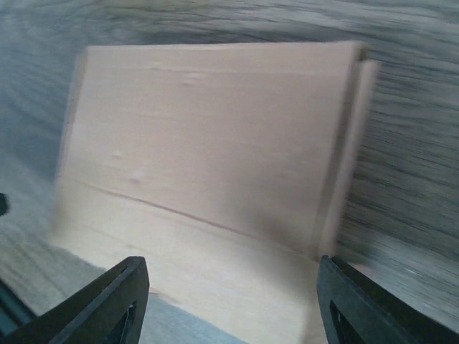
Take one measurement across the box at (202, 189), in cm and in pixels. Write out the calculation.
True span ~ 14.0 cm
Edge pixels: (180, 306), (231, 43)
Span in the image = sqrt((231 - 180)**2 + (306 - 43)**2) = 268 px
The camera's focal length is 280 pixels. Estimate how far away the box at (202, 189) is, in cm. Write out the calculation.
Depth = focal length * true span / span in the image = 280 * 14.0 / 268 = 14.6 cm
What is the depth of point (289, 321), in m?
0.121
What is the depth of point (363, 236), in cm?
15.5
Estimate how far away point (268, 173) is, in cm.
12.7
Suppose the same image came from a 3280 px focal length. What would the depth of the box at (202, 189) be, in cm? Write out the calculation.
Depth = focal length * true span / span in the image = 3280 * 14.0 / 268 = 171.3 cm
